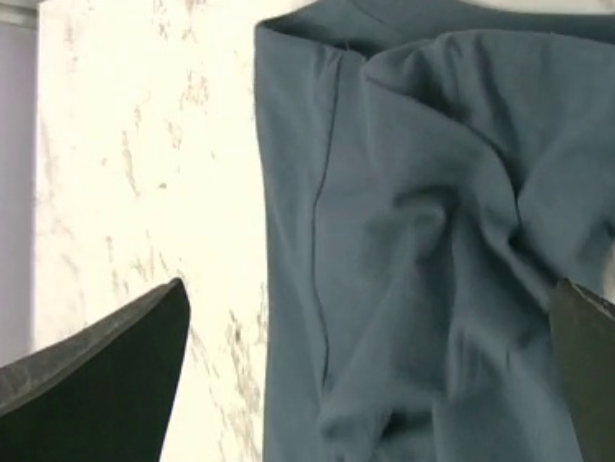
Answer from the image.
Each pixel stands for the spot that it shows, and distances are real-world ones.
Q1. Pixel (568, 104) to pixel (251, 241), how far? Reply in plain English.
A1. That's roughly 247 millimeters.

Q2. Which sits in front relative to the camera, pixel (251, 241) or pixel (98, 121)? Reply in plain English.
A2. Pixel (251, 241), I think.

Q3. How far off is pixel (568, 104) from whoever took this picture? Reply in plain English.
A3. It's about 267 millimeters away.

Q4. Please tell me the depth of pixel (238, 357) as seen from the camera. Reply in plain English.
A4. It's about 466 millimeters away.

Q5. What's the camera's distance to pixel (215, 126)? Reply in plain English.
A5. 484 millimeters, roughly.

